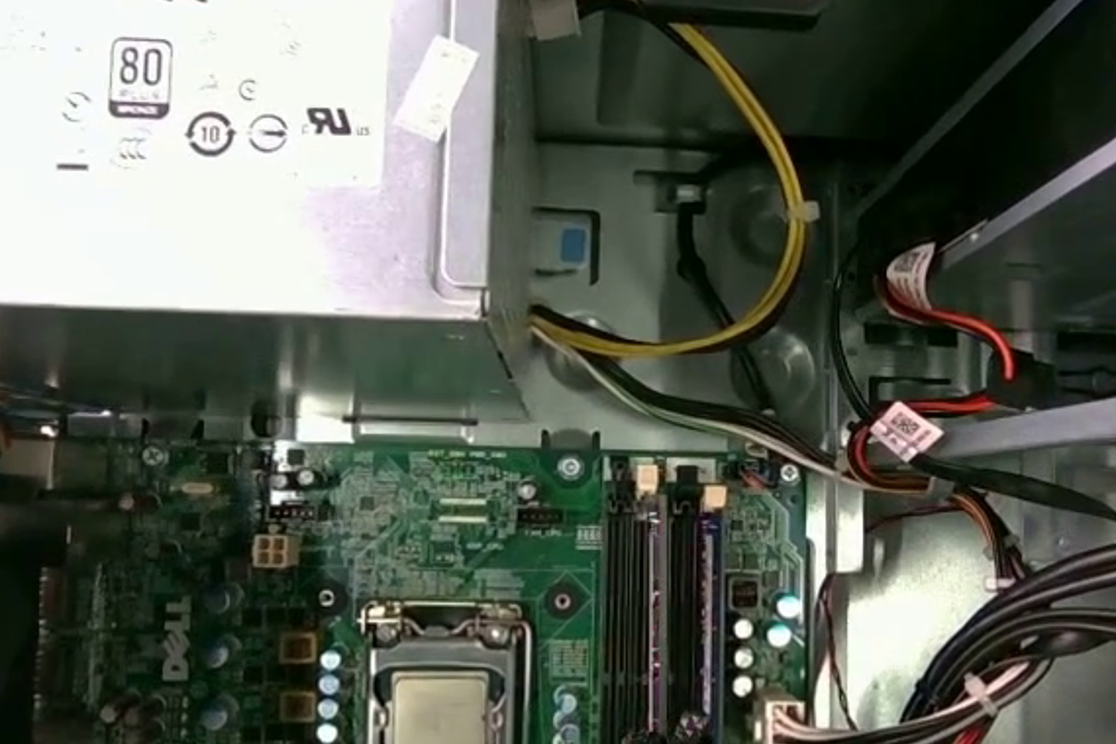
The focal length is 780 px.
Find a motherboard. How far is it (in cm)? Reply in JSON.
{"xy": [334, 654], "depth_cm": 24.0}
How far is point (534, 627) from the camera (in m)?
0.25
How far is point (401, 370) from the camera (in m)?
0.16
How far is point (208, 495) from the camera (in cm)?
24.7
